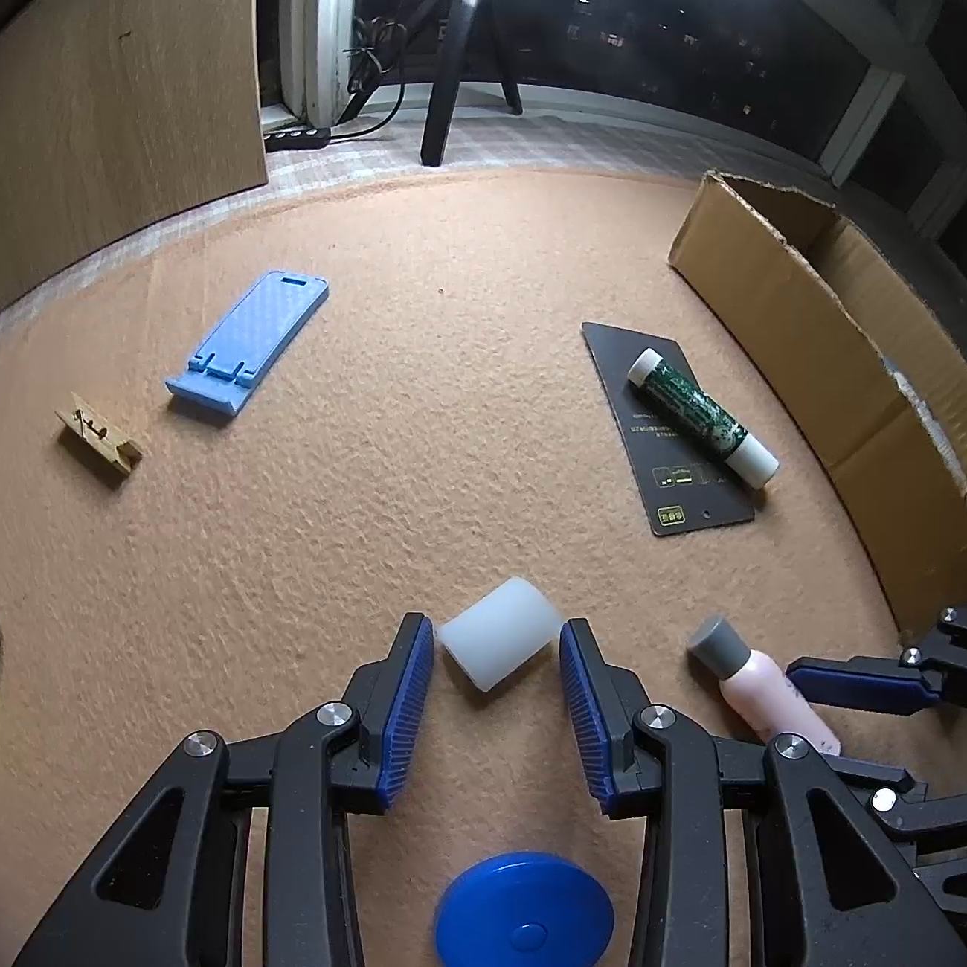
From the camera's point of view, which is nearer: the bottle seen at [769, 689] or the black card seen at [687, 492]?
the bottle

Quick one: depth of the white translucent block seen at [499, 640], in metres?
0.121m

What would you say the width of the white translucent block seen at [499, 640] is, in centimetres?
2.2cm

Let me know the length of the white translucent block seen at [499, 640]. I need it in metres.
0.031m

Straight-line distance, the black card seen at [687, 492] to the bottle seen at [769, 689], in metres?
0.080m

